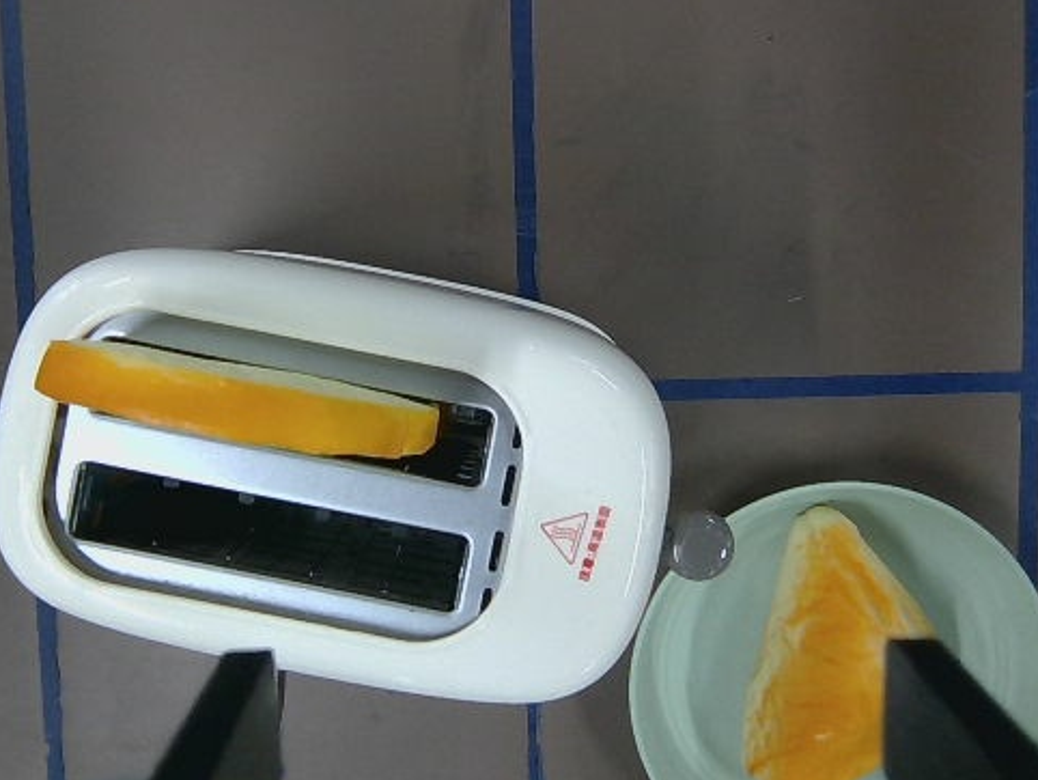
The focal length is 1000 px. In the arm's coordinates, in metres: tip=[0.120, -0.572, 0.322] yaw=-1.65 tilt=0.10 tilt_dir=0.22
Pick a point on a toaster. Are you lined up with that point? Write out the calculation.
Toaster: pixel (560, 412)
Where the gripper would land: (553, 474)
Error right in the image ≈ 0.002 m
Error up in the image ≈ 0.019 m
Image right, in the arm's axes = (cos(yaw), sin(yaw)) = (cos(-1.65), sin(-1.65)) = (-0.079, -0.997)
Image up, in the arm's axes = (-sin(yaw), cos(yaw)) = (0.997, -0.079)
Move = error right * image right + error up * image up = 0.002 * (-0.079, -0.997) + 0.019 * (0.997, -0.079) = (0.019, -0.003) m
Target = tip + move = (0.120, -0.572) + (0.019, -0.003) = (0.139, -0.575) m
Distance to move = sqrt(0.019^2 + (-0.003)^2) = 0.019 m
Lined up (within 0.02 m)? 0.019 < 0.02, so yes
